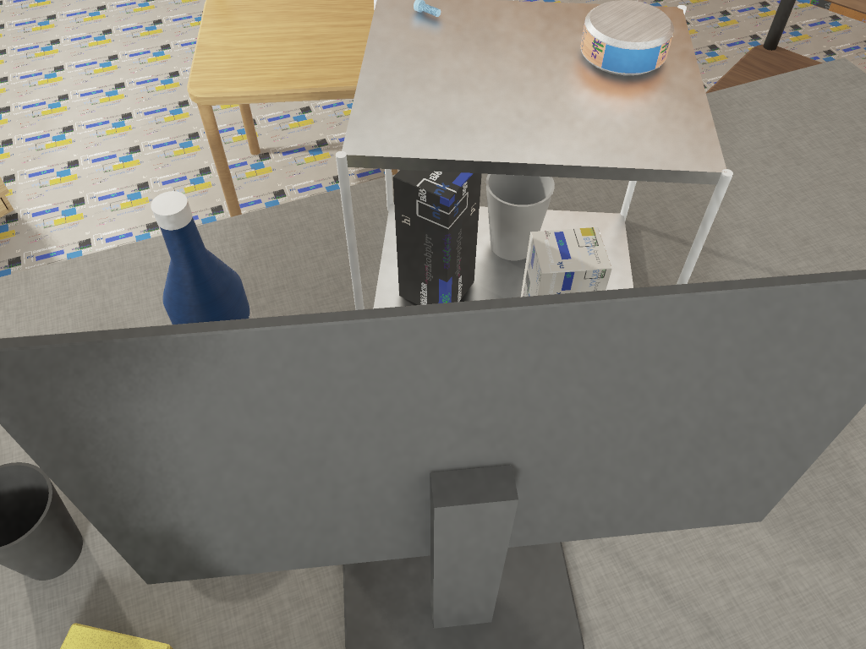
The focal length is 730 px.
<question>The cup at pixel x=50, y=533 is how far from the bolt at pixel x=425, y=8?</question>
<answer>That's roughly 0.634 meters.</answer>
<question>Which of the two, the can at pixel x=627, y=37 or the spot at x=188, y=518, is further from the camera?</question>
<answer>It would be the can at pixel x=627, y=37.</answer>
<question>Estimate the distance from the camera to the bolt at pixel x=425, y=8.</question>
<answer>That's 0.764 meters.</answer>
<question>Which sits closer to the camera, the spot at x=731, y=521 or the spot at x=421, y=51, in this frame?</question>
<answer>The spot at x=731, y=521 is closest.</answer>
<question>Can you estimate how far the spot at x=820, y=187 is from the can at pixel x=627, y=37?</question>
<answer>roughly 0.561 meters</answer>
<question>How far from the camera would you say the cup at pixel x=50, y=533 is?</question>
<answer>That's 0.661 meters.</answer>
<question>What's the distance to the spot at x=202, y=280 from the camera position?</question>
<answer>The depth is 0.662 meters.</answer>
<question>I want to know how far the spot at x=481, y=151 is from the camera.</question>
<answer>Roughly 0.631 meters.</answer>
